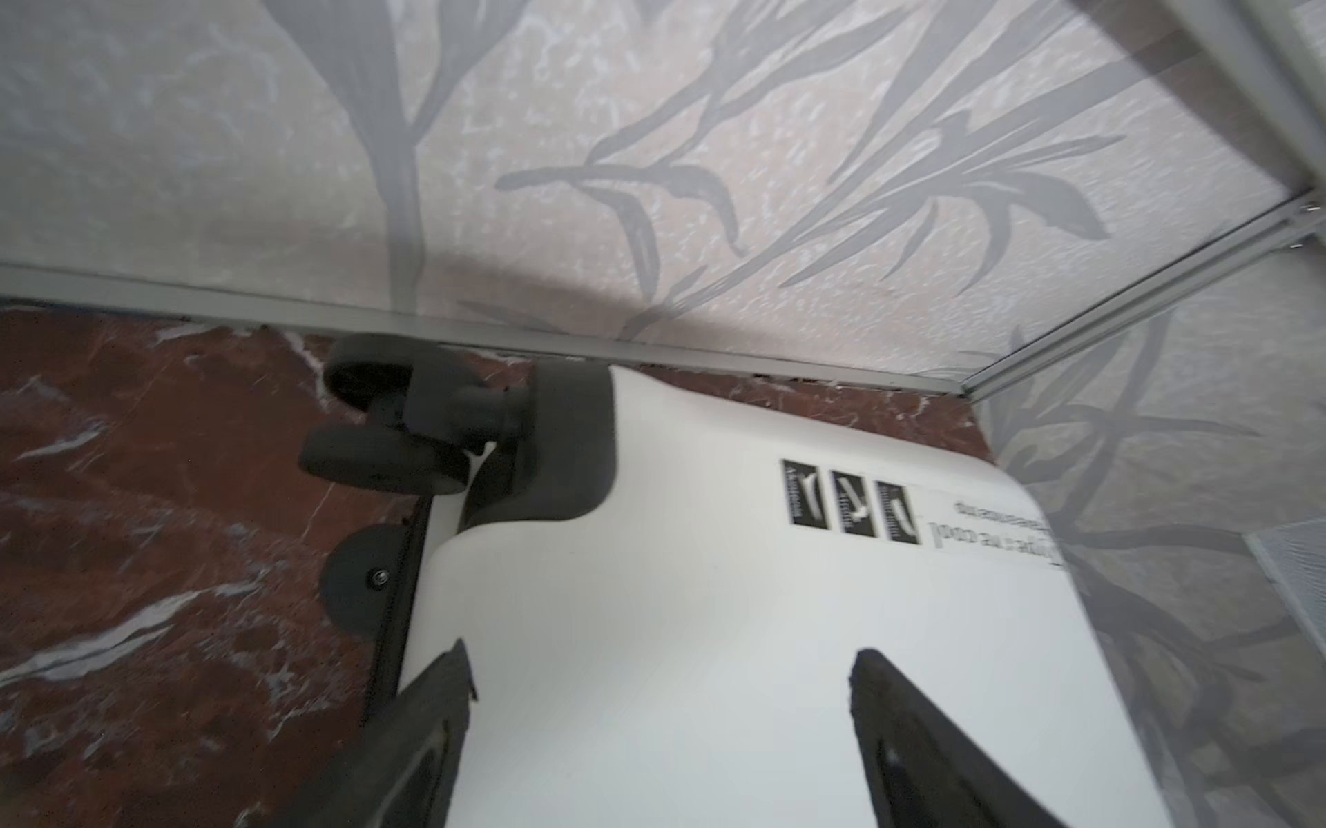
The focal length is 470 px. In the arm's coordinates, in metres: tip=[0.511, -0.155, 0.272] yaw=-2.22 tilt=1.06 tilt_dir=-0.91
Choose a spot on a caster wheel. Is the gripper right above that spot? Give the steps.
Caster wheel: pixel (370, 360)
Where the gripper would land: (587, 689)
Gap right in the image ≈ -0.080 m
Gap up in the image ≈ 0.096 m
Image right, in the arm's axes = (cos(yaw), sin(yaw)) = (cos(-2.22), sin(-2.22)) = (-0.605, -0.797)
Image up, in the arm's axes = (-sin(yaw), cos(yaw)) = (0.797, -0.605)
Move = gap right × image right + gap up × image up = -0.080 × (-0.605, -0.797) + 0.096 × (0.797, -0.605) = (0.125, 0.006) m
Target = tip + move = (0.511, -0.155) + (0.125, 0.006) = (0.636, -0.149) m
Distance to move = √(0.125² + 0.006²) = 0.125 m
Lined up (within 0.02 m)? 0.125 ≥ 0.02, so no
